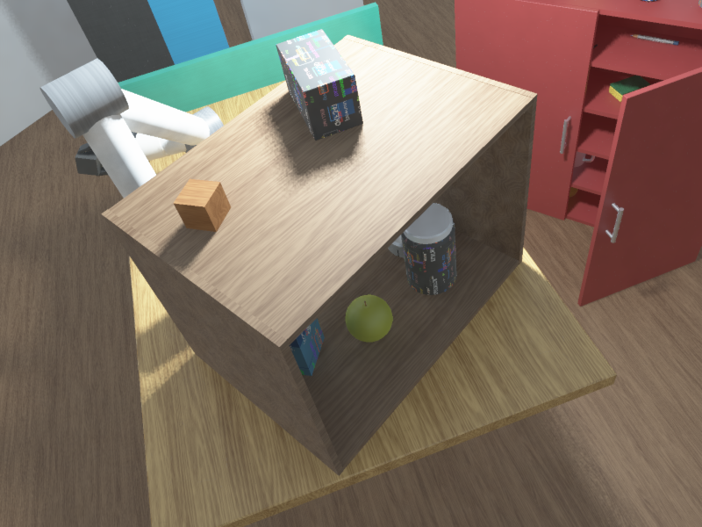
the spot at pixel <24, 260> distance to camera = 227.5 cm.
depth to the cube @ <88, 163> = 115.7 cm.
farther target (the block @ <203, 205>, the jar @ <431, 251>) = The jar.
range to the spot at pixel <408, 161> = 68.5 cm.
lens-to-spot at pixel <137, 373> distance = 184.7 cm.
